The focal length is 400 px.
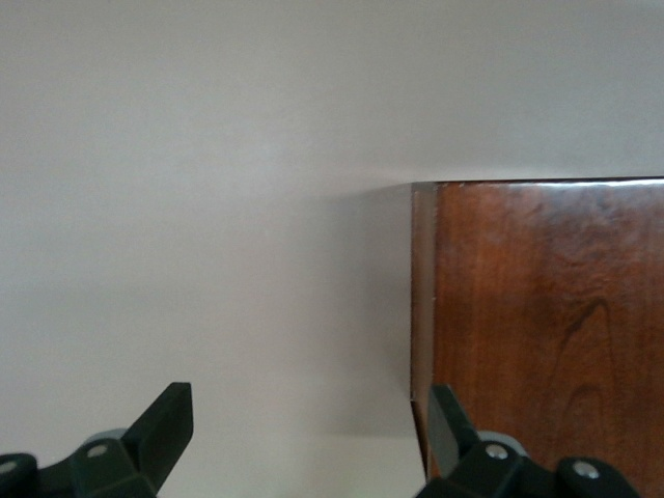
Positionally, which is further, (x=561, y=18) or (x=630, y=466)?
(x=561, y=18)

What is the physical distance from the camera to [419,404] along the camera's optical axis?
0.521 m

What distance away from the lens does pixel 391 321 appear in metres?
0.619

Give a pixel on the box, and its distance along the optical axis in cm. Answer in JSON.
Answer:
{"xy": [549, 332], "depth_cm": 39.0}

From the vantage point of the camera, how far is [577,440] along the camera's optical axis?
406 millimetres

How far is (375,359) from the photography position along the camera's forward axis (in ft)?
2.071

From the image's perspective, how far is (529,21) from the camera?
1.758ft

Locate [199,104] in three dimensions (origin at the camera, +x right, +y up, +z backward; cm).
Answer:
(-19.9, 22.0, -58.9)

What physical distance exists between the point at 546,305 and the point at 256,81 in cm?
47.5

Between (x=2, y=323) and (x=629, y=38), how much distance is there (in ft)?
3.424

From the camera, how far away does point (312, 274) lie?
0.618m

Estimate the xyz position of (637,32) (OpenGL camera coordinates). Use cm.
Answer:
(39.9, 29.2, -52.8)

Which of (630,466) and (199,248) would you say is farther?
(199,248)

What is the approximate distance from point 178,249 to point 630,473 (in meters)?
0.632

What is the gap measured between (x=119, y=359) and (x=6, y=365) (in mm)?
206

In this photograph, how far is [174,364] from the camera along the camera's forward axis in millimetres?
661

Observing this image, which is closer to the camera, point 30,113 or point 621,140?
point 621,140

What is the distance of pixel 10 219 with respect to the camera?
642 mm
